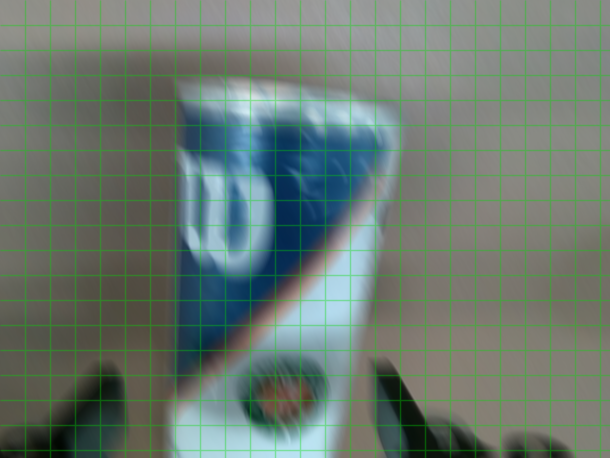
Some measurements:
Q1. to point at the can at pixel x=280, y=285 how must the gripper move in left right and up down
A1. Right 1.2 cm / up 4.5 cm

